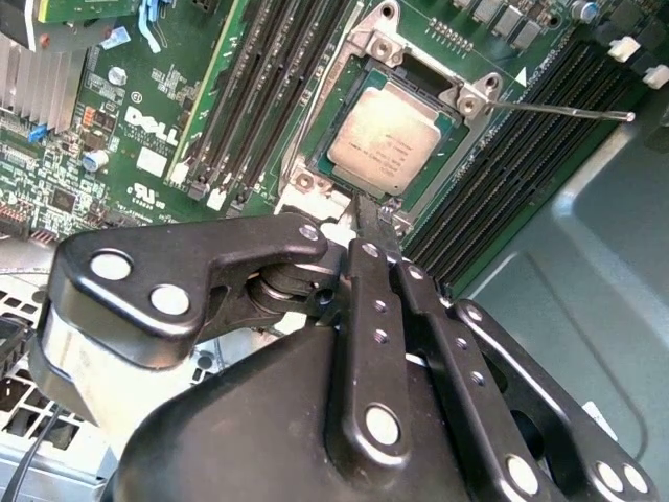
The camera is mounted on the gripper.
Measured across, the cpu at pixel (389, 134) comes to 4.3 cm.
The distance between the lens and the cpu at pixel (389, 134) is 18.9 cm.
